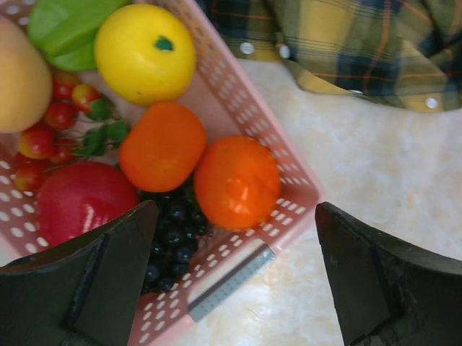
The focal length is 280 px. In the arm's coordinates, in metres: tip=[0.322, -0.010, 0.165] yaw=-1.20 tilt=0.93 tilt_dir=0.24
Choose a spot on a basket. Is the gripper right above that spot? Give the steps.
Basket: at (233, 108)
Going straight down, the gripper lands at: (220, 202)
Gap right in the picture ≈ 0.017 m
Gap up in the picture ≈ 0.087 m
Picture right, in the arm's axes = (cos(yaw), sin(yaw)) = (cos(-1.20), sin(-1.20)) = (0.362, -0.932)
Picture up, in the arm's axes = (-sin(yaw), cos(yaw)) = (0.932, 0.362)
Move = gap right · picture right + gap up · picture up = 0.017 · (0.362, -0.932) + 0.087 · (0.932, 0.362) = (0.087, 0.016) m
Goal = tip + move = (0.322, -0.010) + (0.087, 0.016) = (0.409, 0.006) m
Distance to move = √(0.087² + 0.016²) = 0.088 m
Lined up (within 0.02 m)? 0.088 ≥ 0.02, so no
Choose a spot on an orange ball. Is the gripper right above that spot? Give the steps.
Orange ball: at (236, 174)
Going straight down, the gripper lands at: (220, 202)
Gap right in the picture ≈ 0.013 m
Gap up in the picture ≈ 0.023 m
Picture right, in the arm's axes = (cos(yaw), sin(yaw)) = (cos(-1.20), sin(-1.20)) = (0.362, -0.932)
Picture up, in the arm's axes = (-sin(yaw), cos(yaw)) = (0.932, 0.362)
Move = gap right · picture right + gap up · picture up = 0.013 · (0.362, -0.932) + 0.023 · (0.932, 0.362) = (0.026, -0.004) m
Goal = tip + move = (0.322, -0.010) + (0.026, -0.004) = (0.348, -0.014) m
Distance to move = √(0.026² + (-0.004)²) = 0.026 m
Lined up (within 0.02 m)? 0.026 ≥ 0.02, so no
